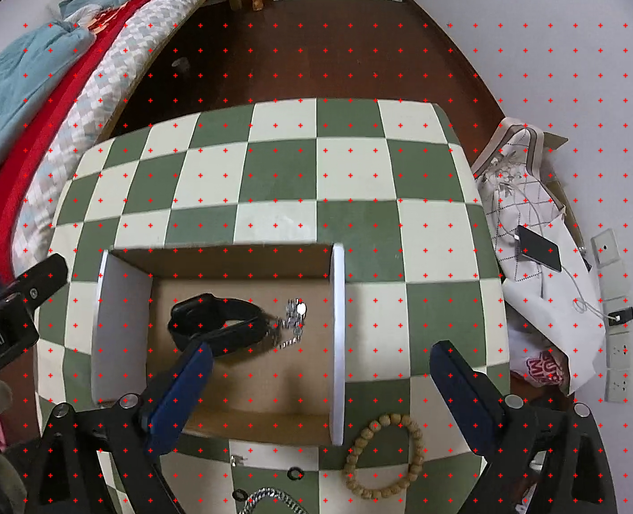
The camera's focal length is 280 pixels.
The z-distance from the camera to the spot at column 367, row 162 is 26.5 cm.
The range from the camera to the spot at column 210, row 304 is 20.3 cm.
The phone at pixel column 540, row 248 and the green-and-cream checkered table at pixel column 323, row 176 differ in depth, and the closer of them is the green-and-cream checkered table.
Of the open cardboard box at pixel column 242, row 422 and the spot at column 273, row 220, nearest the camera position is the open cardboard box at pixel column 242, row 422.
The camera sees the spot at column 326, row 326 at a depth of 21.5 cm.
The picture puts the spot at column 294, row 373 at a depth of 20.4 cm.
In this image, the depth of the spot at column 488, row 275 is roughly 22.4 cm.
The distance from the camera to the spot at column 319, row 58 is 99.5 cm.
